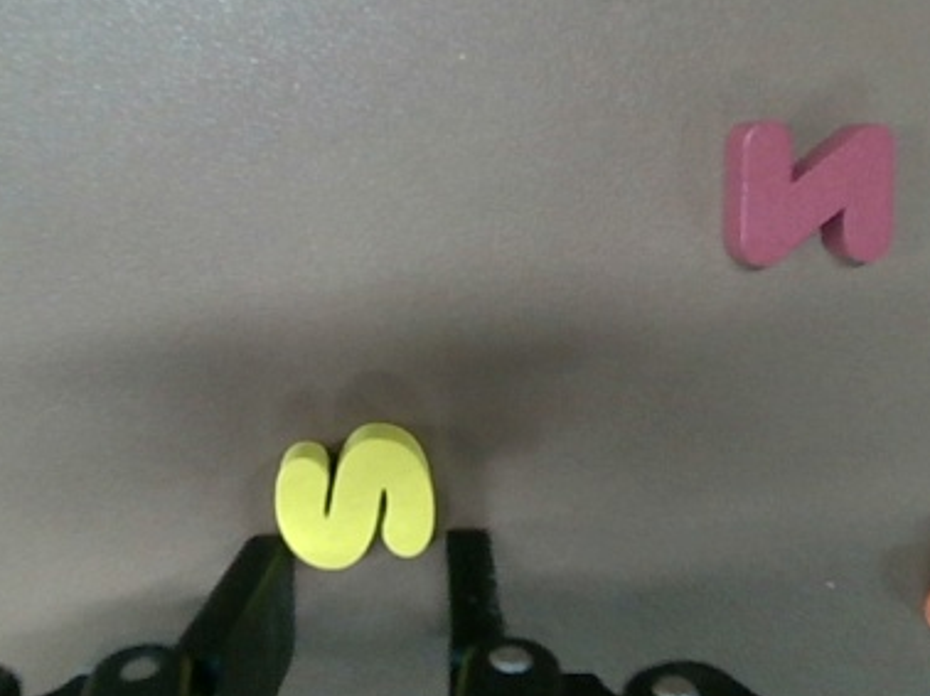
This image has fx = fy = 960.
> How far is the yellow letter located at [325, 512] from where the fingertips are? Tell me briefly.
From the fingertips, the distance to the yellow letter located at [325, 512] comes to 1.0 in.
